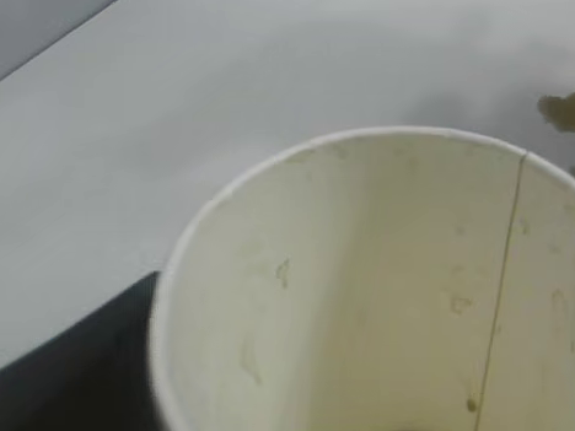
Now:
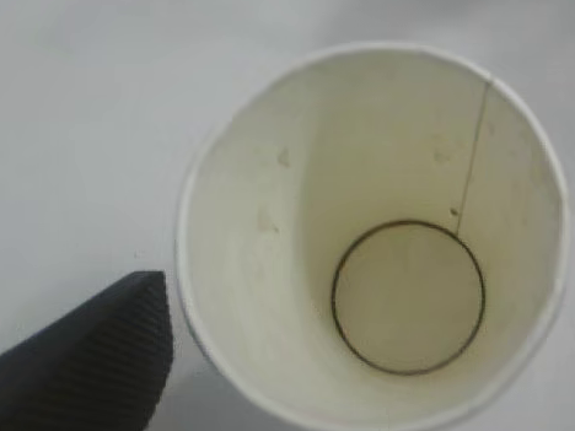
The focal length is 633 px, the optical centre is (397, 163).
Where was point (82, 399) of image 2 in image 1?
on the gripper
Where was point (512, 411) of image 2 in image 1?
out of view
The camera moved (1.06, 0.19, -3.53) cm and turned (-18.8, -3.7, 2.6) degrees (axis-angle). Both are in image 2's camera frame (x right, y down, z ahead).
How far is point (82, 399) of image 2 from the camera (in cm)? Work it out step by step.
Match in image 1: it moves with the camera, so can't triangulate
Depth by eye ≈ 9.1 cm
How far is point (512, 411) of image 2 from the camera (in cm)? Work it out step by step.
Match in image 1: out of view, so can't triangulate
Depth by eye ≈ 23.7 cm
